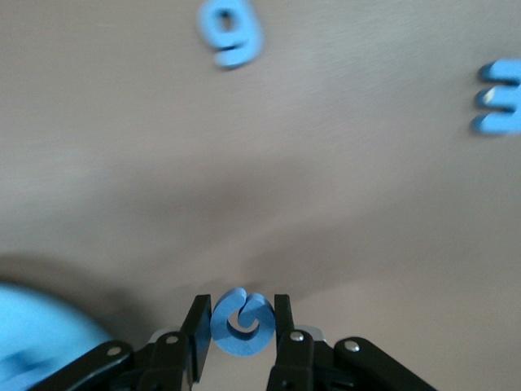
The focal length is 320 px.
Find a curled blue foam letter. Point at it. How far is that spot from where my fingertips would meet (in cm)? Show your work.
Where the fingertips would meet: pixel (241, 311), depth ≈ 16.4 cm
Curled blue foam letter: pixel (242, 344), depth ≈ 14.8 cm
Ahead = object depth − fingertip depth = 14.8 − 16.4 = -1.6 cm
Right of the fingertips ≈ 0.2 cm
Down from the fingertips ≈ 1.0 cm
Total distance = √(ahead² + right² + down²) = √((-1.6)² + 0.2² + 1.0²) = 1.9 cm
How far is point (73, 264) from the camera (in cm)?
18.7
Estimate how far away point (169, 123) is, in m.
0.173
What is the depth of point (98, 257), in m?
0.186
